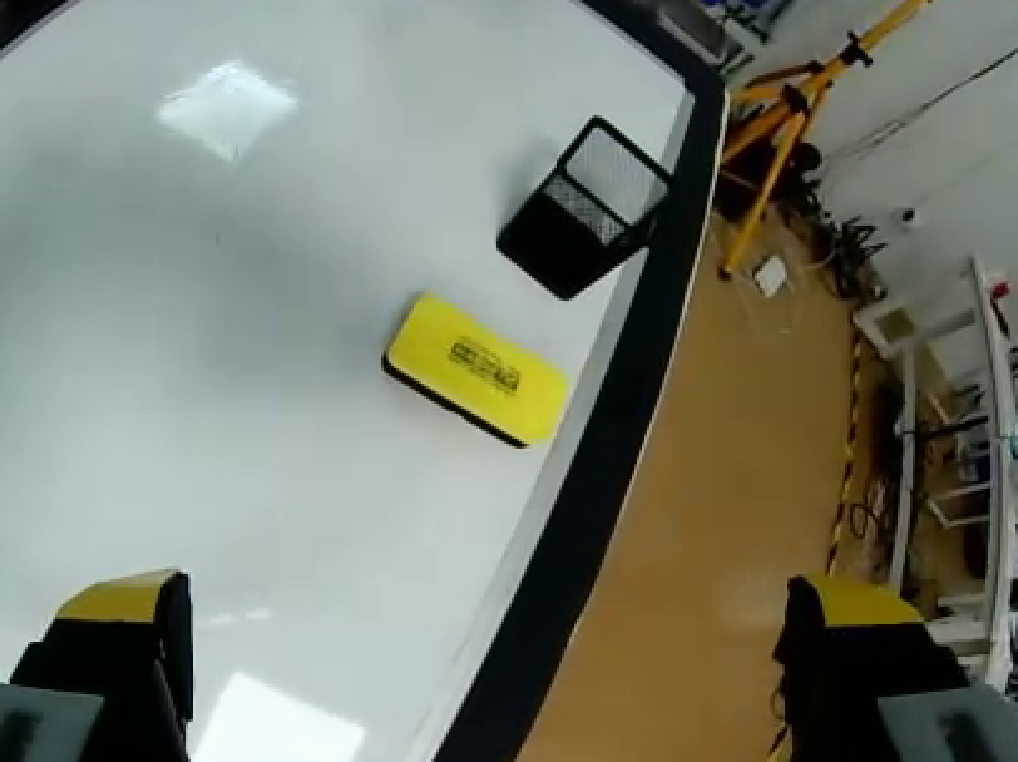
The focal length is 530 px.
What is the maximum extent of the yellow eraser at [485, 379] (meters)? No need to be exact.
0.11 m
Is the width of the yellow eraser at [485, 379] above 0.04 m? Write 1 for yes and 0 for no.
1
